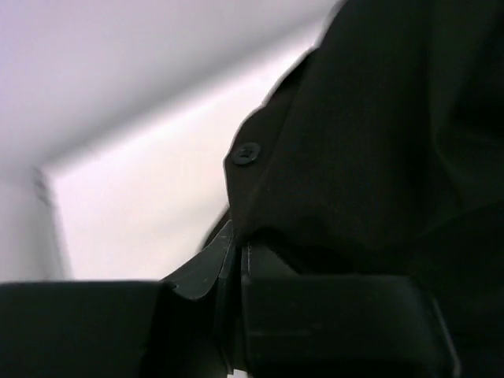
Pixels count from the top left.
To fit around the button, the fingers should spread 0.5 inches.
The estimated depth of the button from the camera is 5.3 inches.
